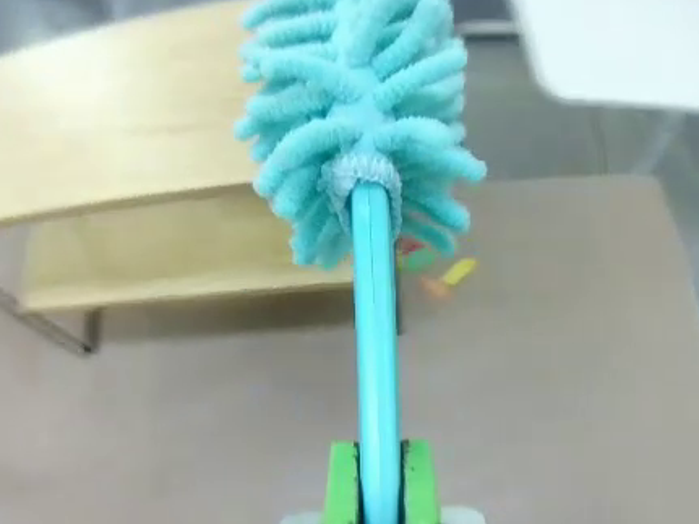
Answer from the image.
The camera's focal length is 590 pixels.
<question>Compute the depth of the fluffy teal duster located at <352, 81> in camera coordinates. Use meters. Format: JSON</question>
<answer>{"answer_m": 0.146}</answer>
<question>camera to the shelf located at <75, 128> distance pls
Use meters. Format: JSON</question>
<answer>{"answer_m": 0.424}</answer>
<question>How far would I have to move to get from the fluffy teal duster located at <352, 81> to the shelf located at <75, 128> in a straight line? Use meters. Format: JSON</question>
<answer>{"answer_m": 0.359}</answer>
<question>Please determine how far apart pixel <568, 328> and pixel <639, 226> are. Use meters. Format: JSON</question>
<answer>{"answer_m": 0.188}</answer>
<question>Which sits closer to the camera, pixel <568, 328> or pixel <568, 156>, in this frame? Format: JSON</question>
<answer>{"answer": "pixel <568, 328>"}</answer>
<question>Distance, pixel <15, 408> to pixel <357, 117>? Use meters. Format: JSON</question>
<answer>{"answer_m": 0.746}</answer>
